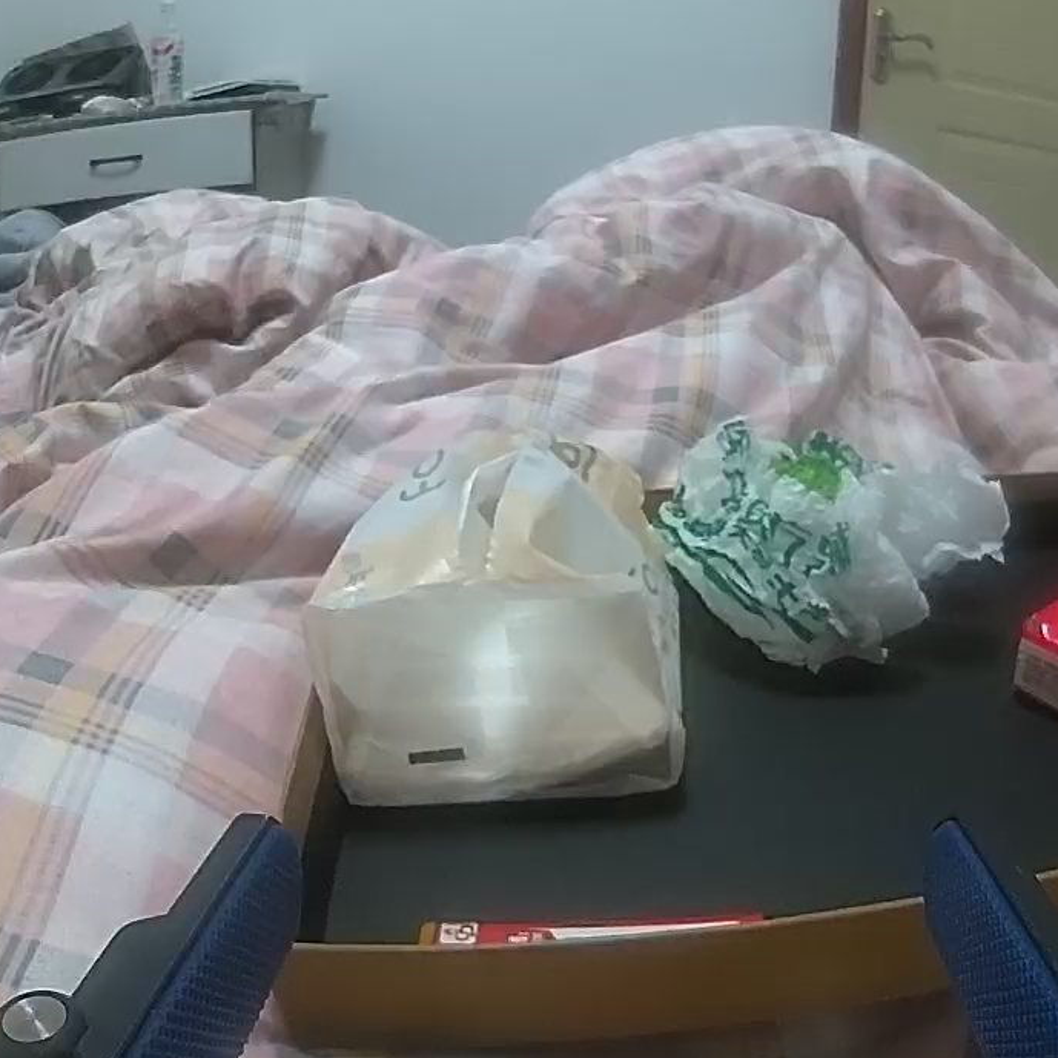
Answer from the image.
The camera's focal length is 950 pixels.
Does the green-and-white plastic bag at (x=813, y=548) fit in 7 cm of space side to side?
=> no
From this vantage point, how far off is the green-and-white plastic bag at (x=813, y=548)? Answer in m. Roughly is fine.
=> 0.27 m
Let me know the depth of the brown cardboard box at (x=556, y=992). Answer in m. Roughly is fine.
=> 0.15 m
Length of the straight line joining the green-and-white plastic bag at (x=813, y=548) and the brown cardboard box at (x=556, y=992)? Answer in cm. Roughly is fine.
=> 16 cm
